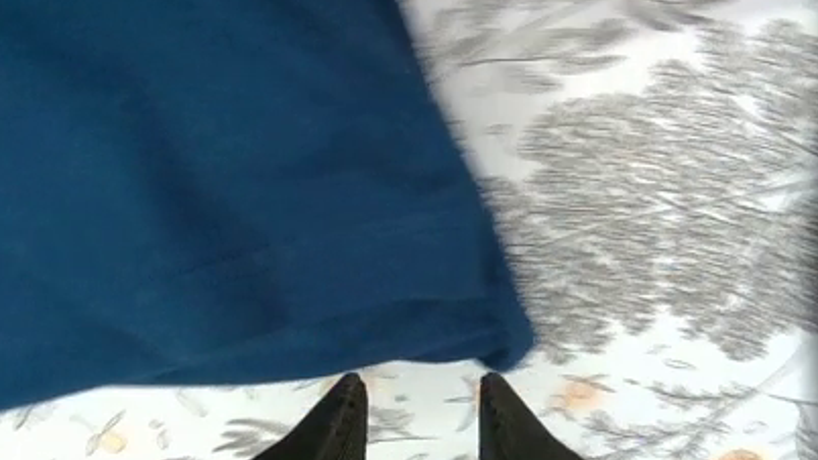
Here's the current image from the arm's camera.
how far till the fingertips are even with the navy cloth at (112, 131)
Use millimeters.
94 mm
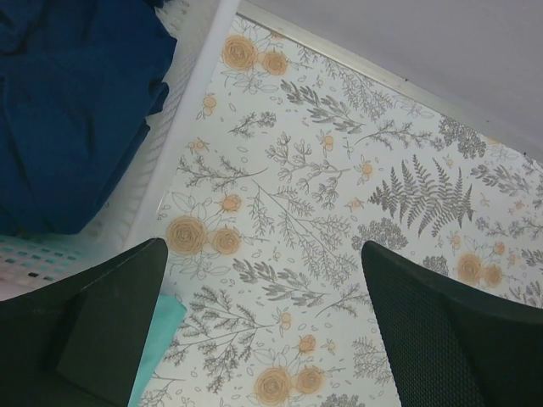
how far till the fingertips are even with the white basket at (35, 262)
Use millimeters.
42 mm
